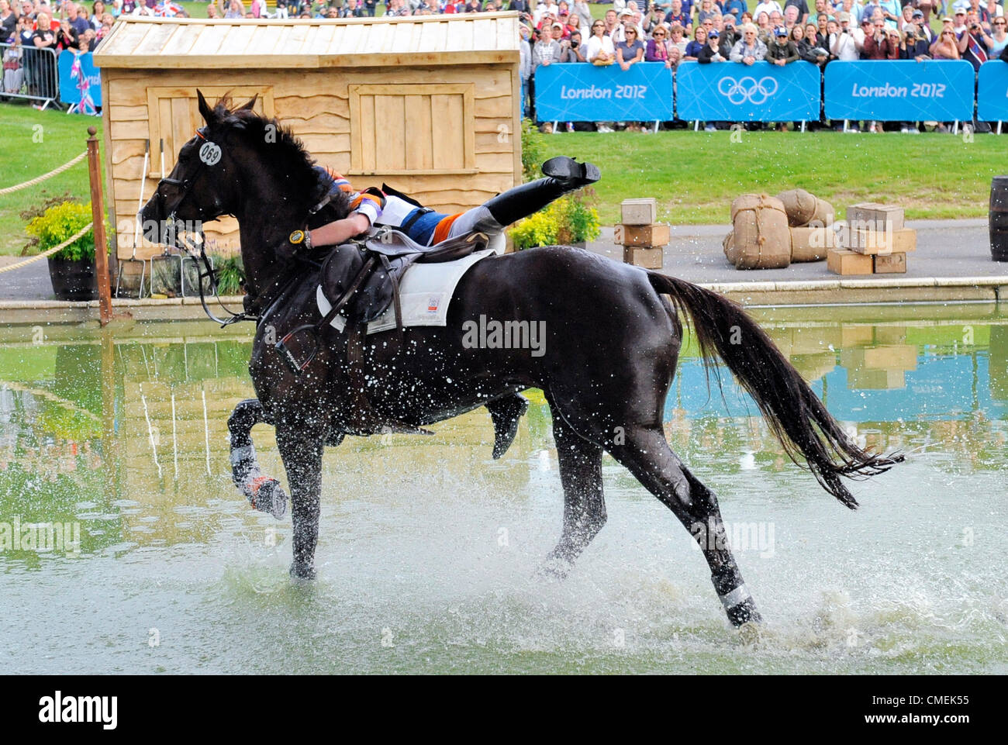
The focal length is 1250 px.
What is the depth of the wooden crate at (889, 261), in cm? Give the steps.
Edge pixels: (872, 264), (907, 262)
Actual size: about 37.5 cm
Size in pixels = sqrt((907 - 872)^2 + (264 - 262)^2) = 35 px
Depth = focal length * actual size / size in pixels = 1250 * 37.5 / 35 = 1339.3 cm
